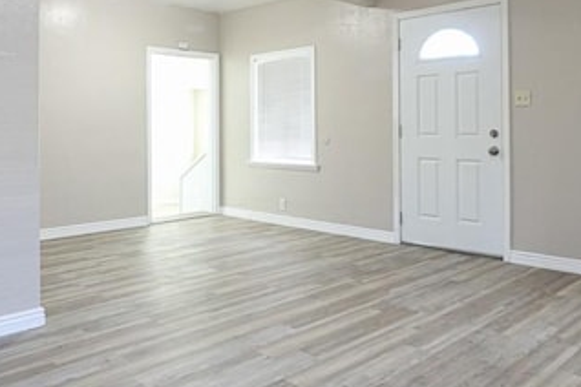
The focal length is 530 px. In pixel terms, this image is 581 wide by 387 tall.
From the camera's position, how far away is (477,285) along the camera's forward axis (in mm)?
4141

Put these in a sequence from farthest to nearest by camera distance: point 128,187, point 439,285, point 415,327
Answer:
1. point 128,187
2. point 439,285
3. point 415,327

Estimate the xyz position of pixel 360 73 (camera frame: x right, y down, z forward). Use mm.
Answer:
(738, -1293, 5635)

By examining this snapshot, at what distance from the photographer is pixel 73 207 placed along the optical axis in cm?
573

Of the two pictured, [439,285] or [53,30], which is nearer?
[439,285]

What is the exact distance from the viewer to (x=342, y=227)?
599 cm

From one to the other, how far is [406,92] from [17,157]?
3670mm

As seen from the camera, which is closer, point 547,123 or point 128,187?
point 547,123

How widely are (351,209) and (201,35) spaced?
10.0 feet

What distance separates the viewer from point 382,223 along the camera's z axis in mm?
5647

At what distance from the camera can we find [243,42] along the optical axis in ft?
22.2

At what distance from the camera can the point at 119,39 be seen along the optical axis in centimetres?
592

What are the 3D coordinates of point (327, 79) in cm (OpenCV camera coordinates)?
(41, -131, 596)

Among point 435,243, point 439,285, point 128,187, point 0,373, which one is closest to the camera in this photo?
point 0,373

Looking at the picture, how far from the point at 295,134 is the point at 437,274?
8.77ft

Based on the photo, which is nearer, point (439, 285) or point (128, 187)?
point (439, 285)

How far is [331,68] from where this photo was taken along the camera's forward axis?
19.4 feet

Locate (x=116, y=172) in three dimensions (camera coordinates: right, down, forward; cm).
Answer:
(-204, -26, 607)

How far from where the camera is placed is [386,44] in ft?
17.7

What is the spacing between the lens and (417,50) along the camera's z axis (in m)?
5.15

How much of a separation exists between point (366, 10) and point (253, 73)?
72.0 inches

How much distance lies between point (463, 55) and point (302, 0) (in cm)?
213

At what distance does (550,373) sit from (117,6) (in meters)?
5.42
